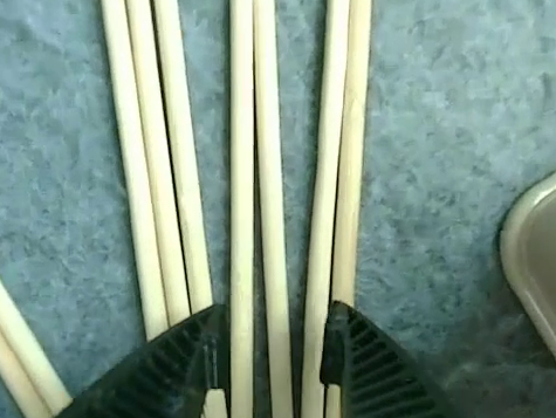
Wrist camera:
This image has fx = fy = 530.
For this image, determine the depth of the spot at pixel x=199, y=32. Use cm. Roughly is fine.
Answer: Around 14 cm
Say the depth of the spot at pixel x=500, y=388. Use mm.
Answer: Around 143 mm
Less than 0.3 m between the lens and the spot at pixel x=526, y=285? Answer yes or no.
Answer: Yes
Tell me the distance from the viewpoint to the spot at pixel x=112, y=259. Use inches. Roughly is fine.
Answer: Around 5 in
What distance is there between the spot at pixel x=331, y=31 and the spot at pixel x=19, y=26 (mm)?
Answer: Around 78 mm
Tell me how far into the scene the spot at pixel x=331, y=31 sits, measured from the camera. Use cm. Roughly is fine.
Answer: Around 14 cm
